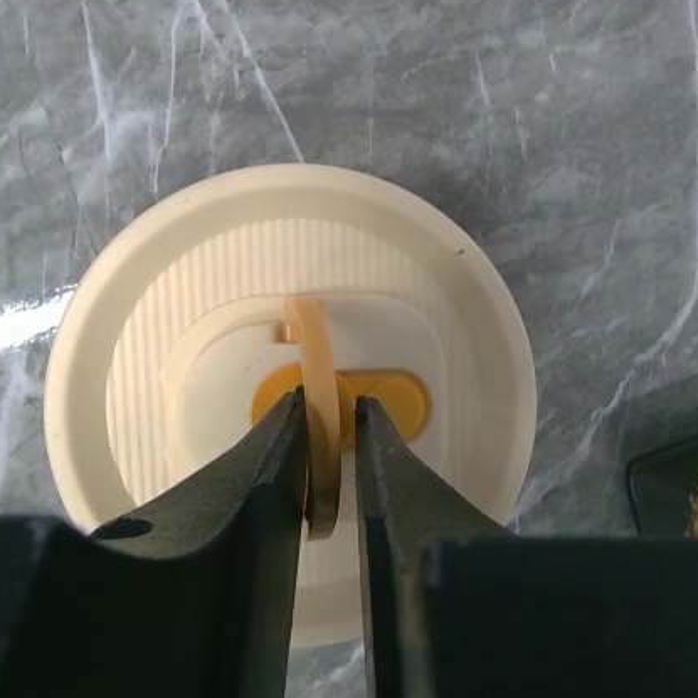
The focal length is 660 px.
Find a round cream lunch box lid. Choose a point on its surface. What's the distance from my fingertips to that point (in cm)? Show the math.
Where the fingertips would meet: pixel (331, 409), depth ≈ 14.9 cm
Round cream lunch box lid: pixel (175, 317), depth ≈ 15.2 cm
Ahead = object depth - fingertip depth = 15.2 - 14.9 = 0.3 cm
Right of the fingertips ≈ -3.6 cm
Down from the fingertips ≈ -2.1 cm
Straight-line distance = √(ahead² + right² + down²) = √(0.3² + (-3.6)² + (-2.1)²) = 4.2 cm
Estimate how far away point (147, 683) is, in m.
0.049
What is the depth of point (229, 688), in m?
0.068
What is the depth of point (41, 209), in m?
0.207
